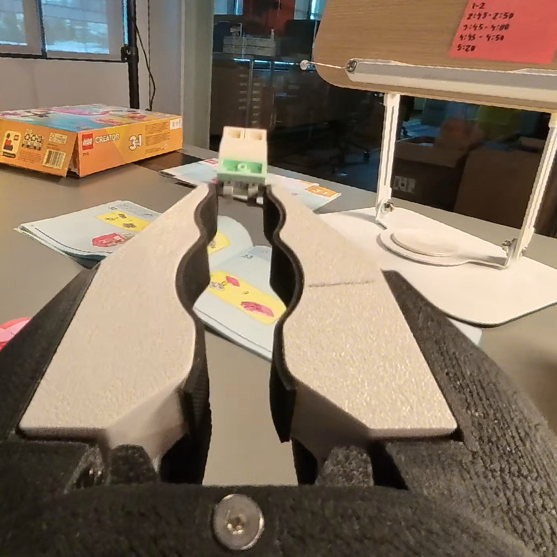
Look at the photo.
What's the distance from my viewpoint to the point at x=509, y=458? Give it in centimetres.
6.7 cm
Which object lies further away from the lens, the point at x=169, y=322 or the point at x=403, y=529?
the point at x=169, y=322
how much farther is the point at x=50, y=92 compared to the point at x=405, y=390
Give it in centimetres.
280.1 cm
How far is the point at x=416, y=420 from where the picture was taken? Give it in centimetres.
7.1 cm
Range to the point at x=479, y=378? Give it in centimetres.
7.7 cm
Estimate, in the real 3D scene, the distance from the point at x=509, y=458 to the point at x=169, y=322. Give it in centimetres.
5.8 cm
